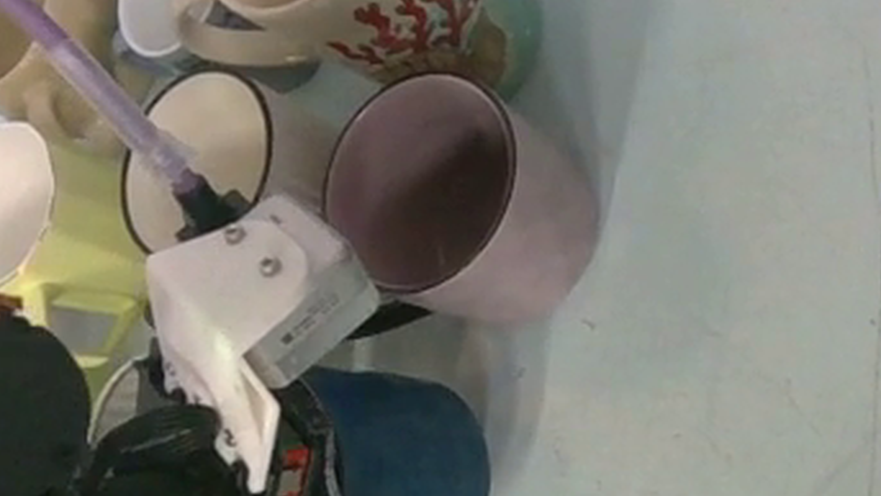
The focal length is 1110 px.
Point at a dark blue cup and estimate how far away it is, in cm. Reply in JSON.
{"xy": [407, 427], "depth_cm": 42.5}
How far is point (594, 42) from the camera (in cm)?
49.2
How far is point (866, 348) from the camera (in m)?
0.415
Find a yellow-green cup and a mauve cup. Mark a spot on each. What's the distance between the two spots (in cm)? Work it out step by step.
Yellow-green cup: pixel (37, 240), depth ≈ 50.6 cm
Mauve cup: pixel (461, 201), depth ≈ 48.8 cm
Difference in the image plane ≈ 19.4 cm
Depth difference = 50.6 - 48.8 = 1.8 cm
Distance = √(difference in the image plane² + depth difference²) = √(19.4² + 1.8²) = 19.5 cm
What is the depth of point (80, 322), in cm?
55.5
